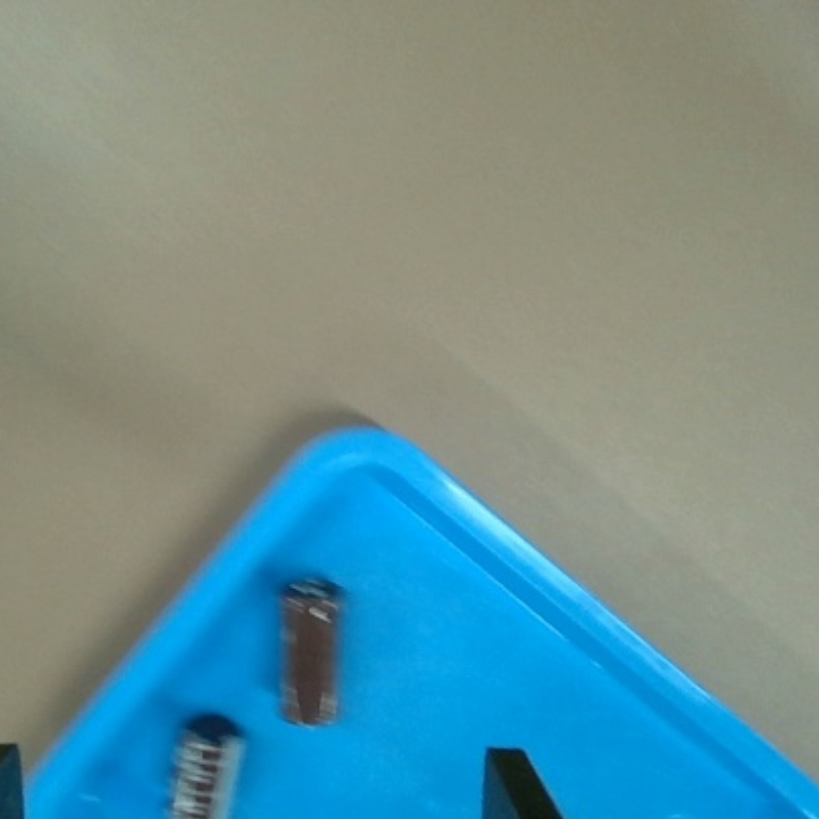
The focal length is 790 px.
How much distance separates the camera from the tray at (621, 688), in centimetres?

~38 cm

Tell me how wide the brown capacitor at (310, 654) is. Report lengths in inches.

~1 in

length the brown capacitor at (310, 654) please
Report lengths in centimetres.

~7 cm

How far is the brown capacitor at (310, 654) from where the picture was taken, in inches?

~14 in

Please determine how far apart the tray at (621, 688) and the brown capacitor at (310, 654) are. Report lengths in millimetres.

~157 mm

